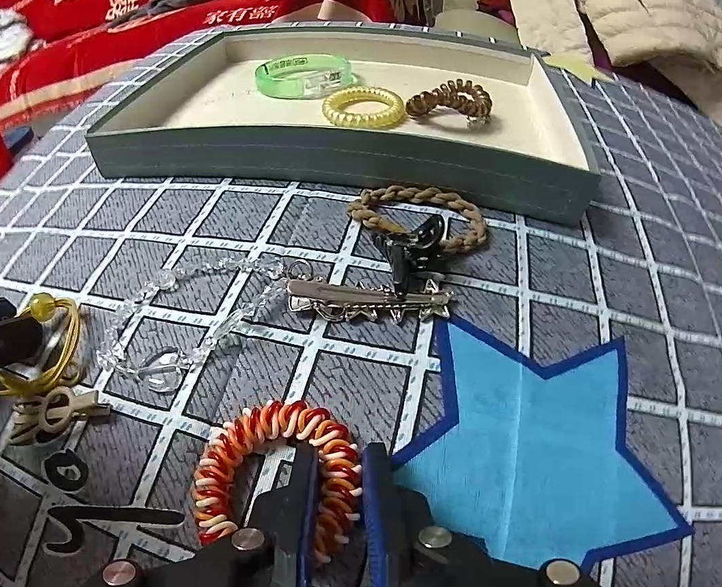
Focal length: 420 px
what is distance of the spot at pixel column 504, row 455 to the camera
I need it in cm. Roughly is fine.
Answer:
I'd say 13 cm.
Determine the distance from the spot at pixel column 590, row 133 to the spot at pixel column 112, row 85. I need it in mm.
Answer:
About 449 mm.
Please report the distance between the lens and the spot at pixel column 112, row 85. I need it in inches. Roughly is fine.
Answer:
14 in, roughly.
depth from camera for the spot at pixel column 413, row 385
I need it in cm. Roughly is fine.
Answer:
The spot at pixel column 413, row 385 sits about 14 cm away.
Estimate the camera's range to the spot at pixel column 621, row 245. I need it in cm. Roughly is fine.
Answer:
Close to 20 cm.
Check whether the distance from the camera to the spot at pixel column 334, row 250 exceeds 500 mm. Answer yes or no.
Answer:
no
